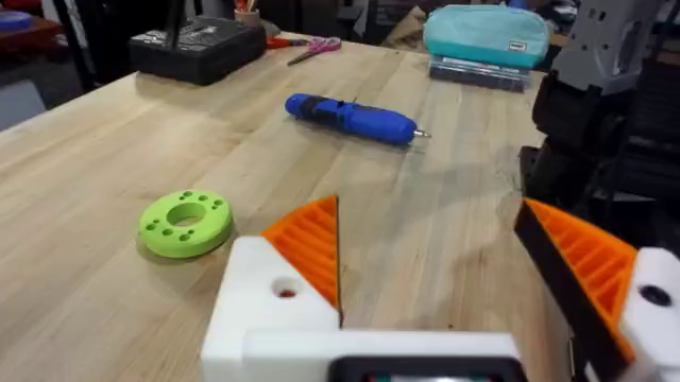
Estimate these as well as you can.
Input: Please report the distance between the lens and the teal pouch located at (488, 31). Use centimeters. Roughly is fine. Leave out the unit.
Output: 74
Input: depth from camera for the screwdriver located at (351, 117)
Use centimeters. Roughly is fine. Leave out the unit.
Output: 56
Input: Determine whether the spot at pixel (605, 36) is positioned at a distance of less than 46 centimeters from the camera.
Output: Yes
